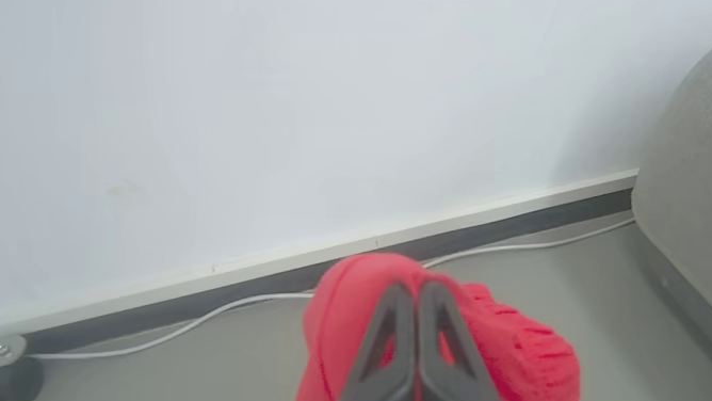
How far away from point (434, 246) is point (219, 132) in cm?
33.2

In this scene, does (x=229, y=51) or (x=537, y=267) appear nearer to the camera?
(x=229, y=51)

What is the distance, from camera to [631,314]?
63.0 centimetres

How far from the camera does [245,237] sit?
2.238ft

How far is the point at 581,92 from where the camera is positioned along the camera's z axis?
0.644m

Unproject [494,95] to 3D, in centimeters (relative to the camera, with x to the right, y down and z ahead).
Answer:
(16.7, -12.6, 62.3)

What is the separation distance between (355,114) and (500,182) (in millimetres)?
236

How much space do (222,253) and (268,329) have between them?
0.116 meters

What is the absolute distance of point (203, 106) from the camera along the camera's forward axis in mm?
567

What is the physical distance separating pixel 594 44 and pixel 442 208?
27.8 cm

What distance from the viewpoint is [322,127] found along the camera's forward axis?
1.991ft

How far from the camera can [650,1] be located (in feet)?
1.913

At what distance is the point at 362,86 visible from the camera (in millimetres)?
586

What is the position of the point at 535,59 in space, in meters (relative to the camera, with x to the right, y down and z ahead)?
(0.210, -0.165, 0.603)

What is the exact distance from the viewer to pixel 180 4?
1.657ft

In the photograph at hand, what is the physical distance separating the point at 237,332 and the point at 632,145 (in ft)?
2.007

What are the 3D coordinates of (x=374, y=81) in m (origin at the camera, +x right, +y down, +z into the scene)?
(0.023, -0.128, 0.584)

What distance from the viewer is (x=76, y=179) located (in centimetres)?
58.8

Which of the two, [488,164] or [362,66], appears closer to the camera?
[362,66]

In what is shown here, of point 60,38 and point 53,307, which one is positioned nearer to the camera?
point 60,38

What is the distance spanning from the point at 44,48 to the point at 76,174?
134 millimetres
